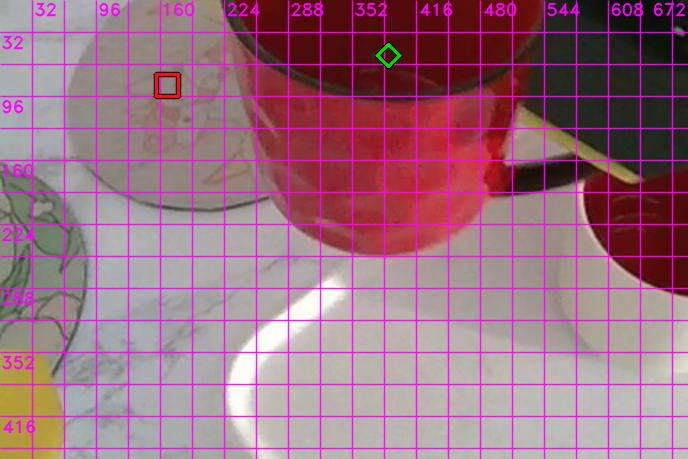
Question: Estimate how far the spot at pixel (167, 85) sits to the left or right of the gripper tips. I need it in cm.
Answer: left 16.4

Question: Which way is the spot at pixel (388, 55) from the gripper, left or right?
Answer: left

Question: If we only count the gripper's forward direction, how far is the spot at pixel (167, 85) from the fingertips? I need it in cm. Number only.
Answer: 33.4

